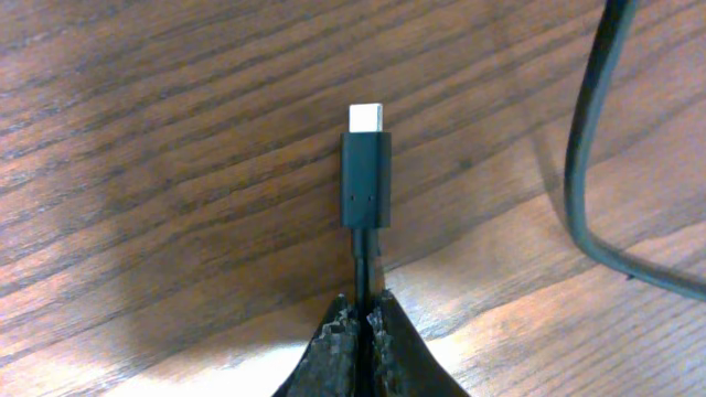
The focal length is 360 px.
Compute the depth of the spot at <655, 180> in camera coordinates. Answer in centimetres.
About 10.9 centimetres.
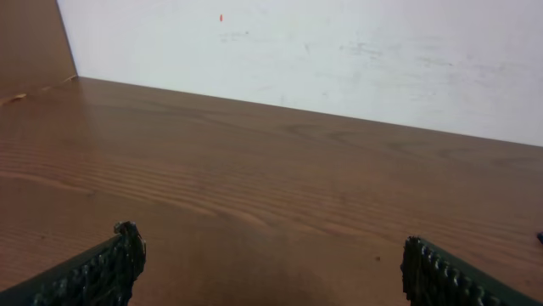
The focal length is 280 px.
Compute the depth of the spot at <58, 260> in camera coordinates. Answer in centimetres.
About 25.5 centimetres.
